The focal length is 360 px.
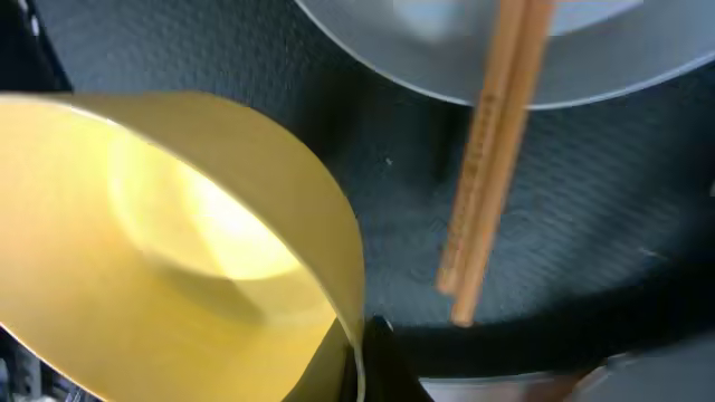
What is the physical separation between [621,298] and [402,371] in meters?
0.136

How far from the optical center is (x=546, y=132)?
0.127 metres

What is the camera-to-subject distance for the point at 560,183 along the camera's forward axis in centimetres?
13.4

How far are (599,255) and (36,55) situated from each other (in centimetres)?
25.2

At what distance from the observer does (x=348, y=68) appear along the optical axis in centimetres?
13.2

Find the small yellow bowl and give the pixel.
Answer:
(168, 223)

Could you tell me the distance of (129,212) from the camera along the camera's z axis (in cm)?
13.1

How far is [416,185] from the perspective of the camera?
0.482 ft

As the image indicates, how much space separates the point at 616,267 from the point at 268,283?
138 mm

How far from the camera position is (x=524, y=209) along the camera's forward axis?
14.2 cm

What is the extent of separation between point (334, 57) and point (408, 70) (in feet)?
0.092

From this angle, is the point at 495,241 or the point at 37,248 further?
the point at 495,241

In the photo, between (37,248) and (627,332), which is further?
(627,332)

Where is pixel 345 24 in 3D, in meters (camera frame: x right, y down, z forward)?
(-0.003, -0.057, 0.117)

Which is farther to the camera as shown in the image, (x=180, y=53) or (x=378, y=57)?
(x=180, y=53)

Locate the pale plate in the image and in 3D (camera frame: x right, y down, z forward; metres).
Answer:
(469,50), at (0.038, -0.049, 0.119)

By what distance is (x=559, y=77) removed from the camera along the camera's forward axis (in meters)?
0.115

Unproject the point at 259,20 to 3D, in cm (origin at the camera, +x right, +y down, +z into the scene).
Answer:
(-3.4, -6.5, 13.0)

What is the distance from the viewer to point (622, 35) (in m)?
0.106
